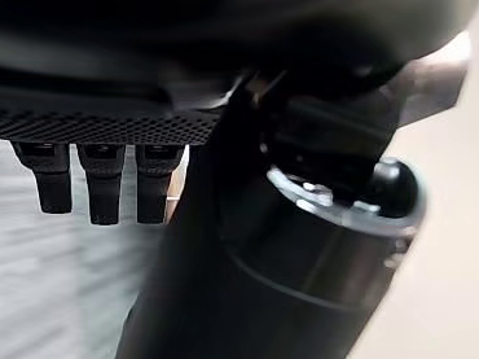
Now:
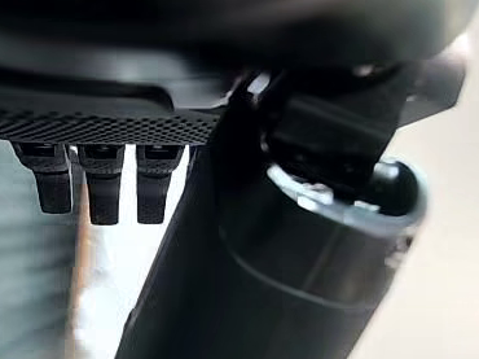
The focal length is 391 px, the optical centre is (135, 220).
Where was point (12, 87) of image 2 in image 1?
on the gripper
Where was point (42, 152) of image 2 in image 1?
on the gripper
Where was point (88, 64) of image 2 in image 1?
on the gripper
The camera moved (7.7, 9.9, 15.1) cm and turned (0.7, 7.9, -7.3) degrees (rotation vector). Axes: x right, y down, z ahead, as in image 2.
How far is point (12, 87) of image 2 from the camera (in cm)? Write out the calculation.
Same point in image 1: it moves with the camera, so can't triangulate
Depth ≈ 6.5 cm
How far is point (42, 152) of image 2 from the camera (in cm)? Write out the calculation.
Same point in image 1: it moves with the camera, so can't triangulate
Depth ≈ 12.3 cm
